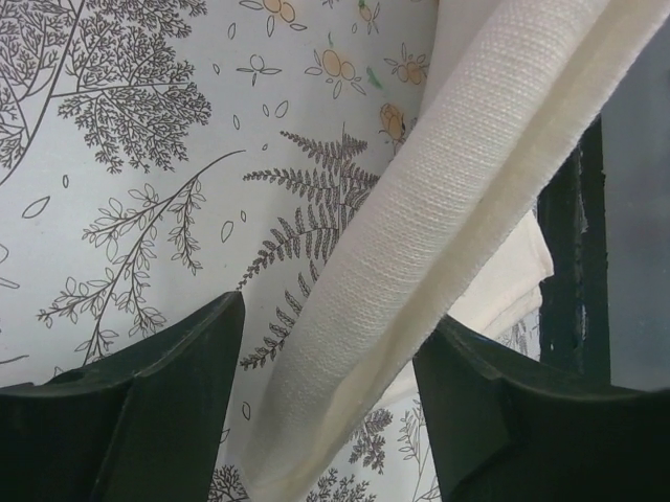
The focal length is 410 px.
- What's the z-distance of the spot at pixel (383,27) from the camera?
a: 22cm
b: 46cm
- a
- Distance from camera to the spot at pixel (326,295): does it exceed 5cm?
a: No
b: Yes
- b
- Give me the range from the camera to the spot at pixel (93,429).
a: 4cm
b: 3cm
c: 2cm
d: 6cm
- d
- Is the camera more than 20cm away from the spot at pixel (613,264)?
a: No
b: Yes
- b
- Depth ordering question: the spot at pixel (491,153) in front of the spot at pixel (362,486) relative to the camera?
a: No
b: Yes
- b
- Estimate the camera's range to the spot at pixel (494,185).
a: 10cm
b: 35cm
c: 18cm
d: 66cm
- a
